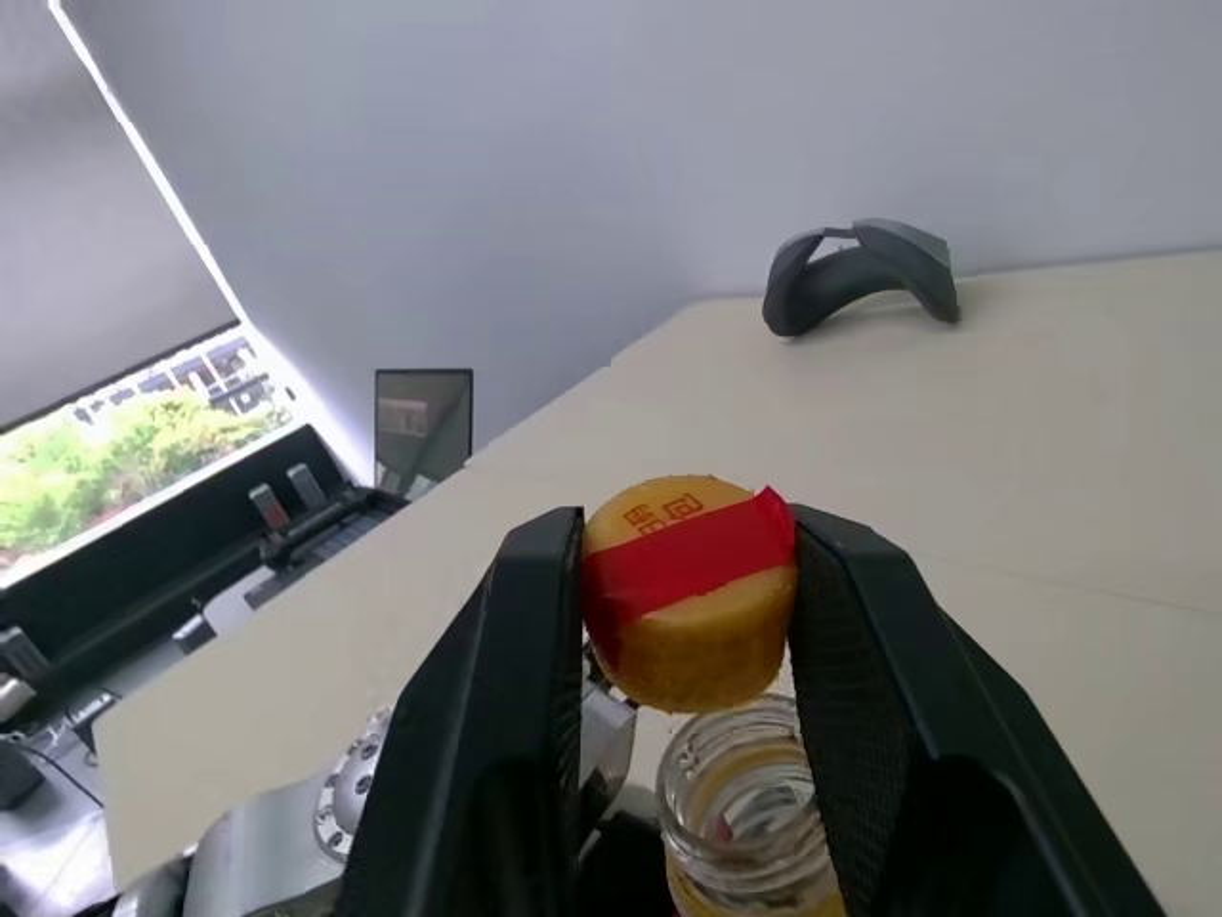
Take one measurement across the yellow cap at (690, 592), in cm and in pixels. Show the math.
Actual size ≈ 2.9 cm
Opposite edges: (690, 476), (690, 711)
Apparent size = 711 − 476 = 235 px
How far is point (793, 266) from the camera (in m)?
0.66
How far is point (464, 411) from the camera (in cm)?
95.5
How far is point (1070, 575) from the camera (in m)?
0.33
